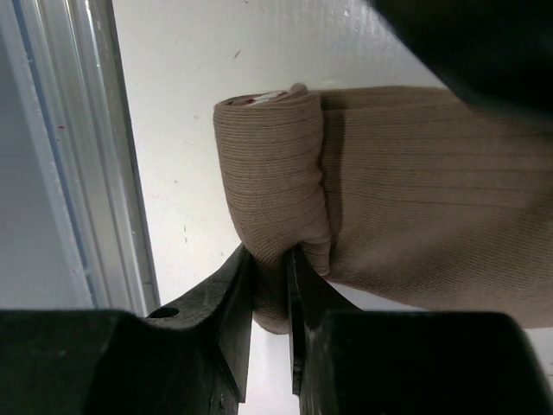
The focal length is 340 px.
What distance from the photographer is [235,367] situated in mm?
84

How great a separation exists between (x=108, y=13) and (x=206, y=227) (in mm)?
122

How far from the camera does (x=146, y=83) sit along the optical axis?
0.18 m

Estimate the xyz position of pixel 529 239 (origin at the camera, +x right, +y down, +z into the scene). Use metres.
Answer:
(0.073, 0.010, 0.100)

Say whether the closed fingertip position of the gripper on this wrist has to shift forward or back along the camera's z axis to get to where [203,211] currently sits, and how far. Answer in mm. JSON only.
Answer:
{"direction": "forward", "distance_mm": 39}

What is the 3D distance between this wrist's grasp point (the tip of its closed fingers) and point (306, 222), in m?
0.03

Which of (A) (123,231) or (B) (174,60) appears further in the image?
(A) (123,231)

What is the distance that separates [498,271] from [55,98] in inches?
10.06

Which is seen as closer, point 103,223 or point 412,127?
point 412,127

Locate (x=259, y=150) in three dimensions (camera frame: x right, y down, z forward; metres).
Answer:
(-0.008, -0.019, 0.113)

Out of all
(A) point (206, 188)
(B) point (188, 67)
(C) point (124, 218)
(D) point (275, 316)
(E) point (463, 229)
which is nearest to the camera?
(E) point (463, 229)

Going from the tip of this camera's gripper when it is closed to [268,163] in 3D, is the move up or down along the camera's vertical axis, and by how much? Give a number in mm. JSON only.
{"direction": "up", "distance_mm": 33}

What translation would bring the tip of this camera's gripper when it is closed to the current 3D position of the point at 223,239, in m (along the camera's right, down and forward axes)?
(-0.028, 0.000, 0.039)

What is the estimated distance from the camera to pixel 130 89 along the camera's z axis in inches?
7.22

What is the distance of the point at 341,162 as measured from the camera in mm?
124

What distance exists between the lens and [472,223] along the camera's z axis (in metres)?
0.10

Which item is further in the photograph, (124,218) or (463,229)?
(124,218)

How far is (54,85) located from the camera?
0.692 ft

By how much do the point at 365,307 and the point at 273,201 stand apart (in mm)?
73

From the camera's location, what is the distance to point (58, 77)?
206mm

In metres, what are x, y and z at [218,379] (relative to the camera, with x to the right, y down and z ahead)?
(-0.012, 0.032, 0.061)

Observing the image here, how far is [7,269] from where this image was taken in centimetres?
37.1

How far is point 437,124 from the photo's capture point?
10.3 cm

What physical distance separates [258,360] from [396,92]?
174mm

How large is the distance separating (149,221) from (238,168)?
12.6 cm

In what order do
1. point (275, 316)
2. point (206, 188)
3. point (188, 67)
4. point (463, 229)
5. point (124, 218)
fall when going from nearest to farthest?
point (463, 229) → point (275, 316) → point (188, 67) → point (206, 188) → point (124, 218)
